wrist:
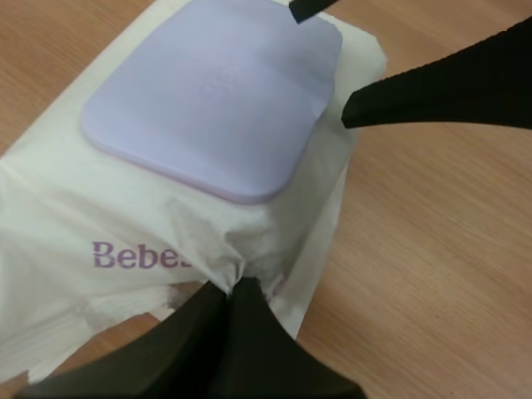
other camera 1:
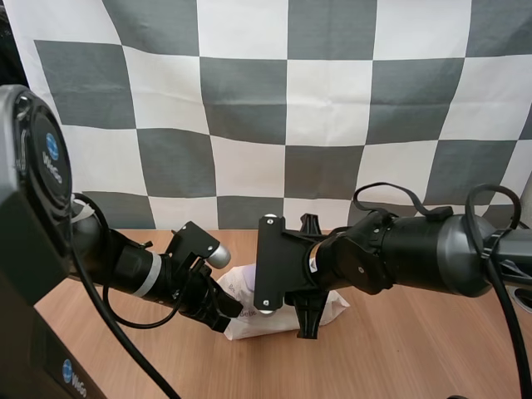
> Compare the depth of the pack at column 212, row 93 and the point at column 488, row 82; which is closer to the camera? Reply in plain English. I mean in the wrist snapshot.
Going with the point at column 488, row 82.
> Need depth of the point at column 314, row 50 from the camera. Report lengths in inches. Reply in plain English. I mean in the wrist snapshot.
Maybe 5.6 in.
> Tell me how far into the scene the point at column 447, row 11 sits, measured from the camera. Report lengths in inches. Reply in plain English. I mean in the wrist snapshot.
Around 14.0 in.
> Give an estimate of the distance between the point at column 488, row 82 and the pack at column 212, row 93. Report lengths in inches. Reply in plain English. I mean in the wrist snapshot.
3.3 in
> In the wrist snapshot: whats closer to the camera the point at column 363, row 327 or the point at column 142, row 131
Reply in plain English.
It looks like the point at column 142, row 131 is nearer.
